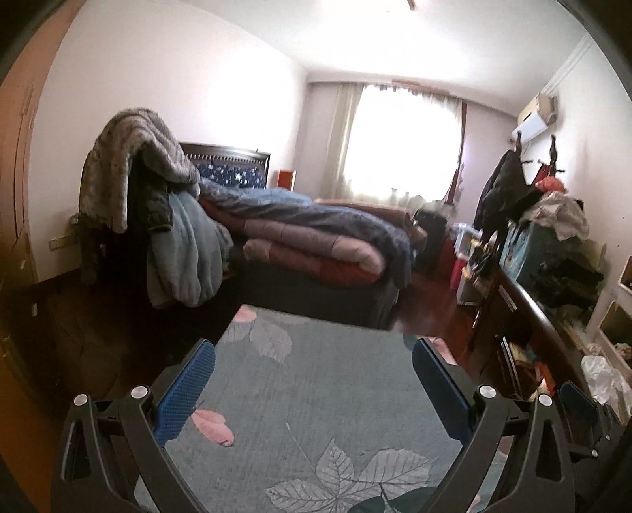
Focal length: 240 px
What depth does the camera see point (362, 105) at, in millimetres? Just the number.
2806
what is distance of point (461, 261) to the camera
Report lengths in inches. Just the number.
88.2
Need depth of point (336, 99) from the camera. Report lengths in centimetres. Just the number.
296.5
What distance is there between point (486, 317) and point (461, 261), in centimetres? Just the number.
116.9
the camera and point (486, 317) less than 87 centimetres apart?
Nope
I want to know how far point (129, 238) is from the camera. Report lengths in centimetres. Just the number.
55.8
